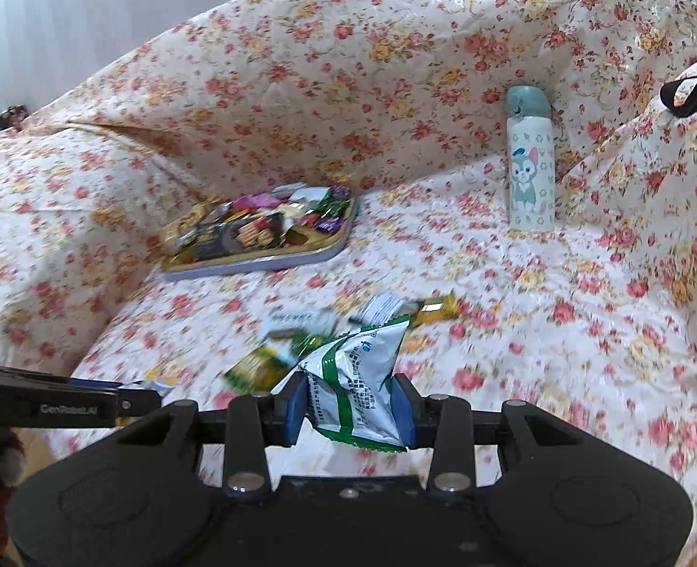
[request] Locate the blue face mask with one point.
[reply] Can't see any blue face mask
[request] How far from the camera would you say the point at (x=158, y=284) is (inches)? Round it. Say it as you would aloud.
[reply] Twenty inches
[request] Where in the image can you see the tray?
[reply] (x=258, y=264)
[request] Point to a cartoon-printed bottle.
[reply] (x=531, y=175)
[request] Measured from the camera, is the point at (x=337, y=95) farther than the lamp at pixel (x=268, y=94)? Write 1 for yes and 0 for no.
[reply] Not in view
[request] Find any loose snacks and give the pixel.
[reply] (x=295, y=340)
